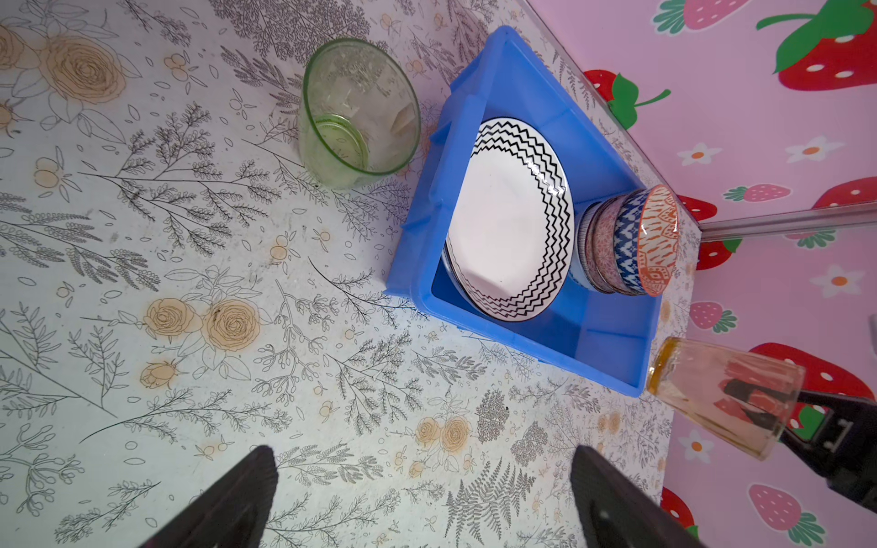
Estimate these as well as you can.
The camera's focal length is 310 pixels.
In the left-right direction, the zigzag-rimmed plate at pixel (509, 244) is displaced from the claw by 10.8 centimeters to the right.
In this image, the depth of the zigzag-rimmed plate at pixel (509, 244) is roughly 37.8 centimeters.
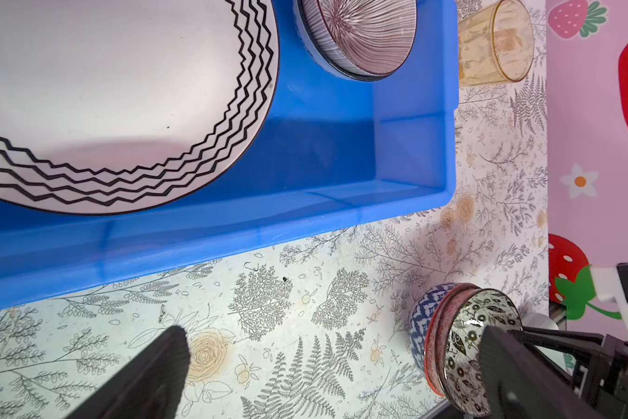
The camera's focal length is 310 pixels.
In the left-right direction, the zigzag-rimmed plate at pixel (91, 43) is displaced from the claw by 15.3 centimeters to the left.
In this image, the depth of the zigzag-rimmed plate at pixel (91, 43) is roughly 19.8 centimeters.
